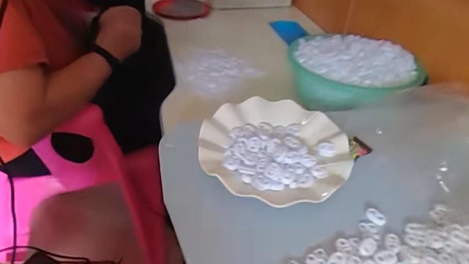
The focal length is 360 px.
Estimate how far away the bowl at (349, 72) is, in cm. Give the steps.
Edge pixels: (294, 80), (423, 67)
True size ≈ 23.7 cm
Size in the image = √((423 − 294)² + (80 − 67)²) = 130 px
Distance from the camera = focal length × true size / size in the image = 360 × 23.7 / 130 = 65.6 cm
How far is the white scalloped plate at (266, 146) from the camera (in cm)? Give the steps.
Edge pixels: (198, 155), (354, 155)
True size ≈ 19.2 cm
Size in the image = 354 − 198 = 156 px
Distance from the camera = focal length × true size / size in the image = 360 × 19.2 / 156 = 44.3 cm
